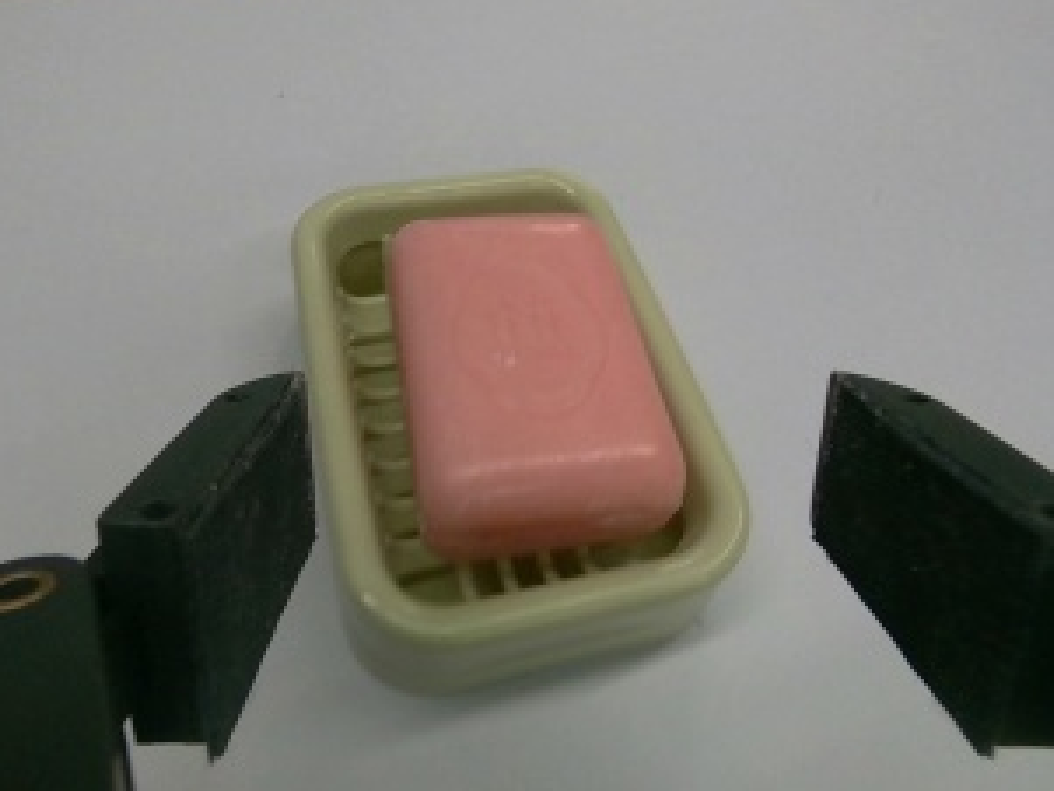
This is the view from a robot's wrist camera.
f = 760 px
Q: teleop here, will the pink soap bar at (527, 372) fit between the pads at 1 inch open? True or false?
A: false
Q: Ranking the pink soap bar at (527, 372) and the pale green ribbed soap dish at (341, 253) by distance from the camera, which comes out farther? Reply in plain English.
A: In terms of distance to the camera, between the pink soap bar at (527, 372) and the pale green ribbed soap dish at (341, 253) the larger belongs to the pale green ribbed soap dish.
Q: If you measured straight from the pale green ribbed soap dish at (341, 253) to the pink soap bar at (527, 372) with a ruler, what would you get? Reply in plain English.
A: The estimated distance from the pink soap bar at (527, 372) to the pale green ribbed soap dish at (341, 253) is 2.8 inches.
